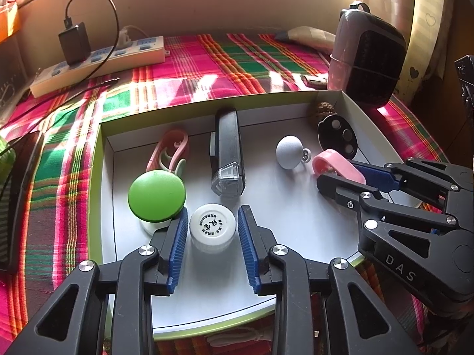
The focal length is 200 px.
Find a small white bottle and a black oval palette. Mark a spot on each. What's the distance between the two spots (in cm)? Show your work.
Small white bottle: pixel (212, 227), depth ≈ 11.0 cm
Black oval palette: pixel (337, 135), depth ≈ 16.0 cm
Gap in the image plane ≈ 12.9 cm
Depth gap = 16.0 - 11.0 = 5.0 cm
Total distance = sqrt(gap in the image plane^2 + depth gap^2) = sqrt(12.9^2 + 5.0^2) = 13.8 cm
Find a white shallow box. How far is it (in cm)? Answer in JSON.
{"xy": [212, 295], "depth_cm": 10.1}
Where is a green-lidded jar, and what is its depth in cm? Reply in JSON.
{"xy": [157, 195], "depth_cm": 10.8}
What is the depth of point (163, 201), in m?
0.106
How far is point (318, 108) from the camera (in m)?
0.176
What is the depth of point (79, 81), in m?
0.261
